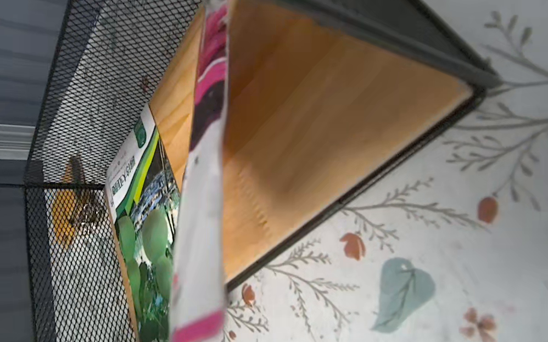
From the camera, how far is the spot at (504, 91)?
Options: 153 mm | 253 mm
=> 153 mm
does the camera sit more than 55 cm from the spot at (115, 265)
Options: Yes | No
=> No
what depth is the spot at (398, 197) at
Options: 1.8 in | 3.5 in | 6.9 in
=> 6.9 in
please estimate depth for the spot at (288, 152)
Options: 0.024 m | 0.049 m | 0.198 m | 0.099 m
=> 0.198 m
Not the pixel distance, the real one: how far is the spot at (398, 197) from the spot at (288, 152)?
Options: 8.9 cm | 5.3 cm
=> 5.3 cm
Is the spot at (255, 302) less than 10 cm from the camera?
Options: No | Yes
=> No
